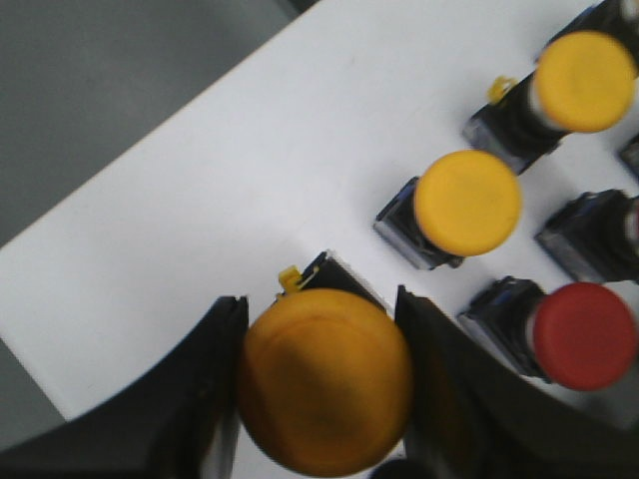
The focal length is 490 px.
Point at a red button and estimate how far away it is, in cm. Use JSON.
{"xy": [584, 333], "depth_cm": 17.2}
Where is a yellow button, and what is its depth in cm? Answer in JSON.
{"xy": [466, 195], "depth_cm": 17.6}
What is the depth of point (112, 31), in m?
1.064
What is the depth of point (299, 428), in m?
0.102
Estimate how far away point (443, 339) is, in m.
0.097
